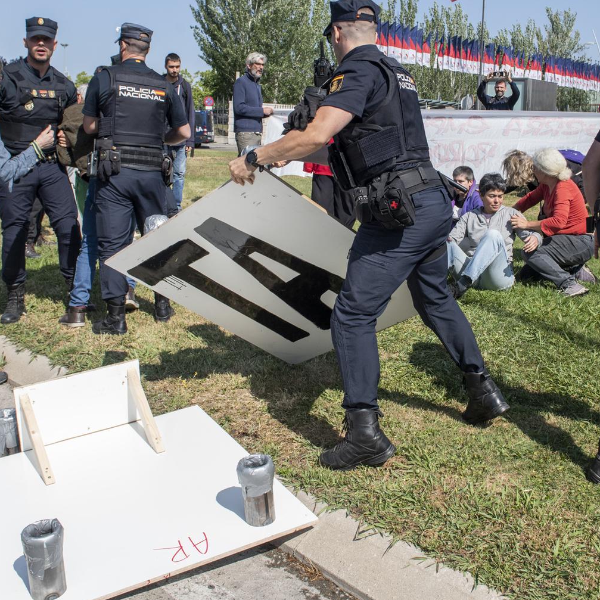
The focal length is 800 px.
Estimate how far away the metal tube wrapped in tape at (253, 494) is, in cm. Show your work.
Opposite edges: (253, 453), (264, 525)
Physical size ≈ 27.5 cm
Size in pixels = √((264 - 253)² + (525 - 453)²) = 73 px
Distance = focal length × physical size / size in pixels = 800 × 27.5 / 73 = 301.4 cm
